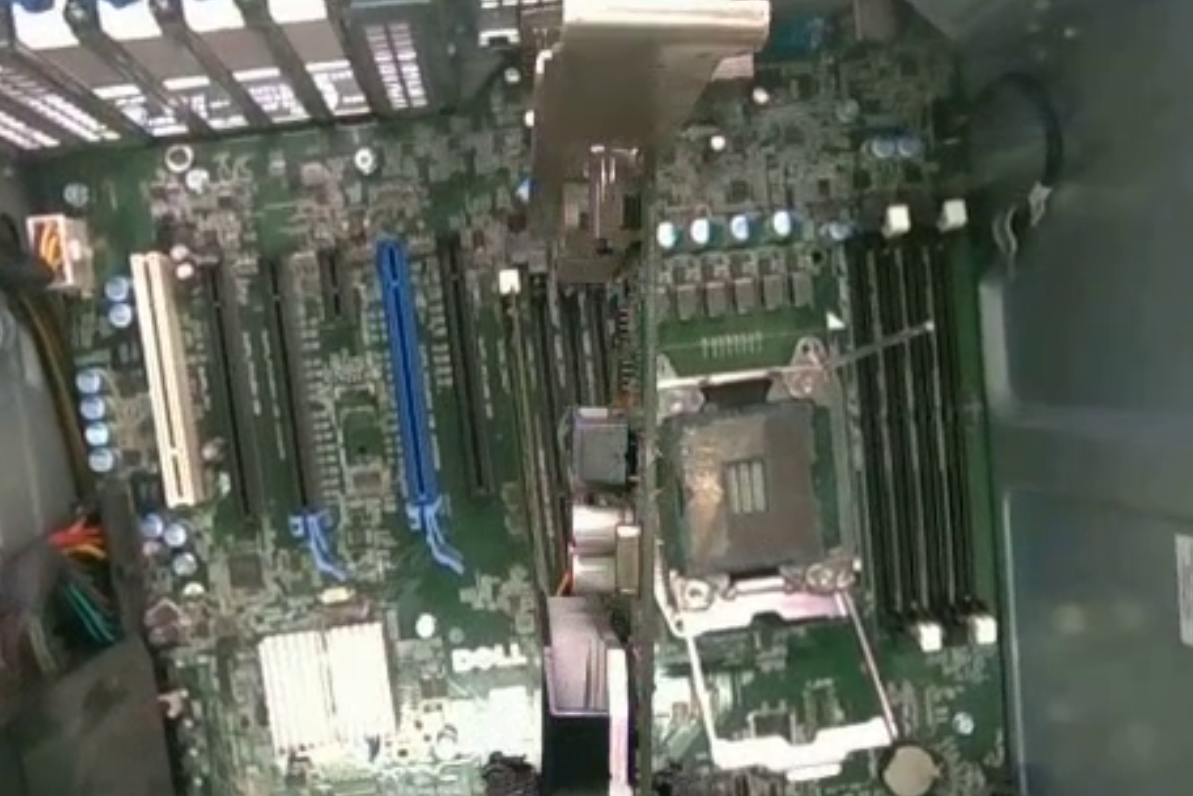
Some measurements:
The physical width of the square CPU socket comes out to 5.0 centimetres.
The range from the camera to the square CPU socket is 37.4 centimetres.
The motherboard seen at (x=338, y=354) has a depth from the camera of 36.3 centimetres.
